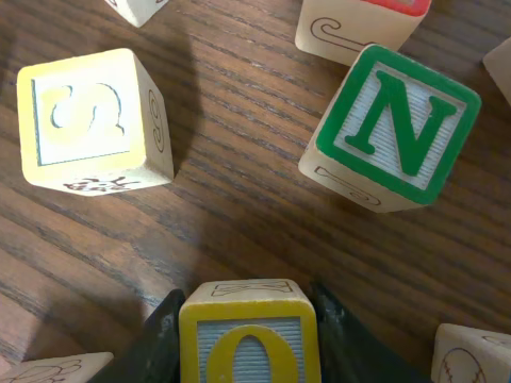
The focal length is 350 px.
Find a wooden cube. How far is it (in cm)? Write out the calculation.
Position in the image: (391, 134)
Opposite edges: (331, 103), (452, 166)
Size in the image = sqrt((452 - 331)^2 + (166 - 103)^2) = 136 px
Physical size: about 3.0 cm
Depth = focal length * physical size / size in the image = 350 * 3.0 / 136 = 7.7 cm
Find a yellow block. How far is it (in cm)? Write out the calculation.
Position in the image: (248, 335)
Opposite edges: (180, 331), (316, 331)
Size in the image = 316 - 180 = 136 px
Physical size: about 2.9 cm
Depth = focal length * physical size / size in the image = 350 * 2.9 / 136 = 7.5 cm
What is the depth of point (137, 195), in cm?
10.9
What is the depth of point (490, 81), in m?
0.108
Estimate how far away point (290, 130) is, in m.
0.110
